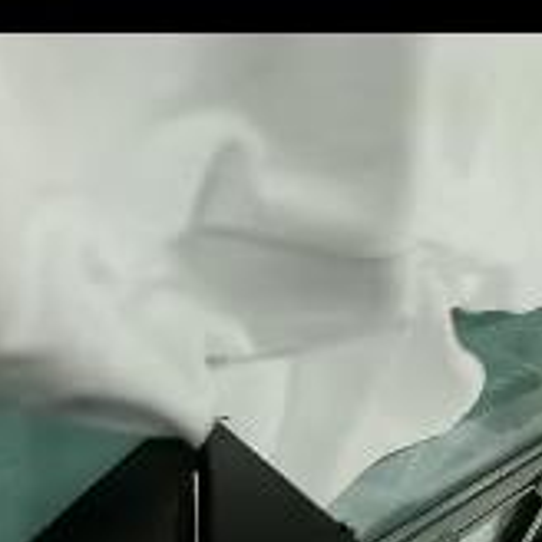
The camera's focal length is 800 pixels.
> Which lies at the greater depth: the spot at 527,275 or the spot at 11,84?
The spot at 527,275
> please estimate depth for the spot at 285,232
20.2 centimeters
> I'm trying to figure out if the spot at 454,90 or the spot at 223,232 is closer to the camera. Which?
The spot at 223,232
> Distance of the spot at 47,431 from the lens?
17.4 centimeters
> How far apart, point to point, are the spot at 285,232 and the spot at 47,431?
7.6 centimeters
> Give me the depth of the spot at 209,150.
17.4 centimeters
